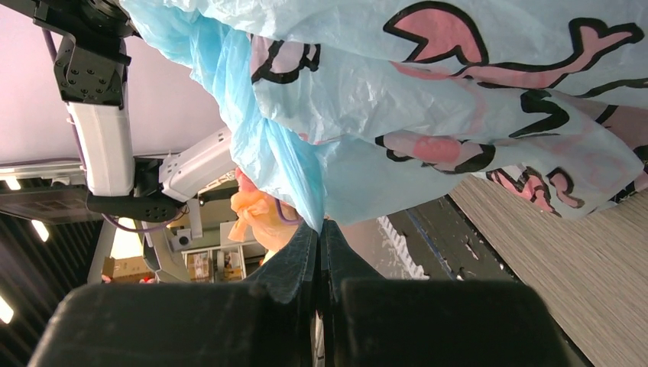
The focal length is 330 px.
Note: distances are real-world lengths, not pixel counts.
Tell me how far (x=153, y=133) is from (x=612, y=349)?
0.83 metres

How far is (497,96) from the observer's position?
11.9cm

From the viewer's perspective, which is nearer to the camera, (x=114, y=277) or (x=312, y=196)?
(x=312, y=196)

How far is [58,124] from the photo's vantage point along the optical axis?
2.319ft

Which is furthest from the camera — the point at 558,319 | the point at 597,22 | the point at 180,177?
the point at 180,177

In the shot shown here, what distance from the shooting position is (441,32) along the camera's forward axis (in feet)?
0.34

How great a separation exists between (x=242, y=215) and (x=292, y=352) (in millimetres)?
989

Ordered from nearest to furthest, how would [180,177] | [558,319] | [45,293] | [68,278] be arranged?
[558,319], [180,177], [45,293], [68,278]

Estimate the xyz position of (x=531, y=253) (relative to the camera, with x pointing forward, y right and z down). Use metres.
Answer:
(0.248, 0.156, 0.052)

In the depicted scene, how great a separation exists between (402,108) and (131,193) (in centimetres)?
51.2

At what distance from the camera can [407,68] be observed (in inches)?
4.41

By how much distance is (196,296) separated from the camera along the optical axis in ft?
0.11

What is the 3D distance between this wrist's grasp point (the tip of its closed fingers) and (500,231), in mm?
196

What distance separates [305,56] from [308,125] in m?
0.02

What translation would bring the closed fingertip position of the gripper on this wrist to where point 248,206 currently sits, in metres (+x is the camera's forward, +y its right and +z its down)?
(0.843, -0.228, 0.048)

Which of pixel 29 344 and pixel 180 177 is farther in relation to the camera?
pixel 29 344

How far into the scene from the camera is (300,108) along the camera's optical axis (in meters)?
0.12

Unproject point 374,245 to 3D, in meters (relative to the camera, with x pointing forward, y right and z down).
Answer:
(0.506, 0.075, 0.094)

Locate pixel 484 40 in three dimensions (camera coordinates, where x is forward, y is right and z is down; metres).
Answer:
(0.105, 0.051, -0.046)

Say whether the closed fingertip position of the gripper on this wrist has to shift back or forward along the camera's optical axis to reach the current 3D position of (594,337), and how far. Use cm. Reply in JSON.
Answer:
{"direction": "forward", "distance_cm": 6.0}

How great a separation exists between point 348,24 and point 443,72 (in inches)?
1.45

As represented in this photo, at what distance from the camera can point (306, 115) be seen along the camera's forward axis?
4.65 inches

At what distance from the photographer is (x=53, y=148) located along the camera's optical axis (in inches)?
29.05

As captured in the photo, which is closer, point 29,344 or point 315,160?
point 315,160

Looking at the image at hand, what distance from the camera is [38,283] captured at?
3264 mm

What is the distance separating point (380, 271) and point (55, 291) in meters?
4.32

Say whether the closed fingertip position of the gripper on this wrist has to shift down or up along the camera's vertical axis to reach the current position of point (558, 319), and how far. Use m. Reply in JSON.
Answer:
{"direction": "down", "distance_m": 0.079}
